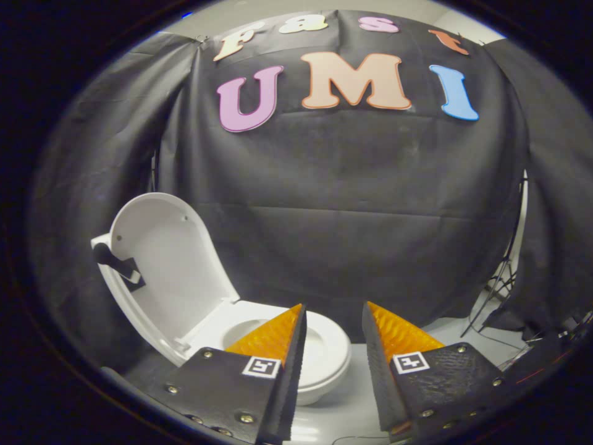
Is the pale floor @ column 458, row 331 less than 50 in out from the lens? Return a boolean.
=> true
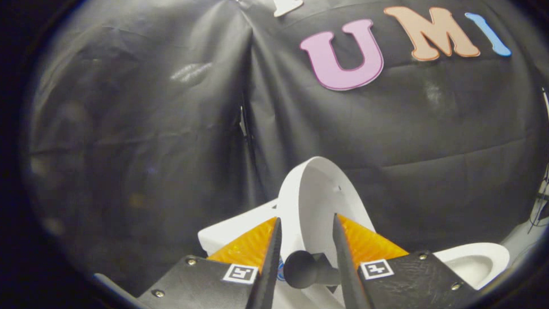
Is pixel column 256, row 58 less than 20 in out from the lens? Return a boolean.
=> false
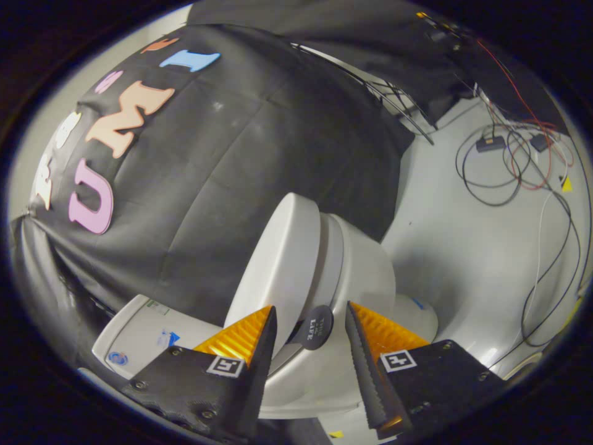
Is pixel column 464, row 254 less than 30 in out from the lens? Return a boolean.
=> true
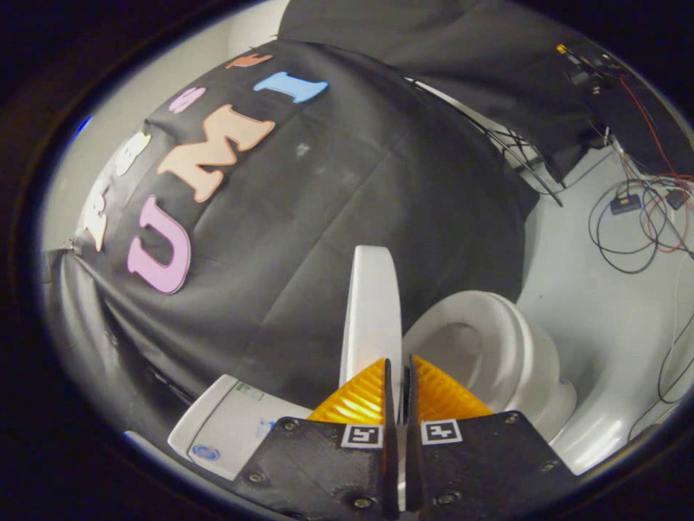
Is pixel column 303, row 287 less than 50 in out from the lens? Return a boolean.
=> true
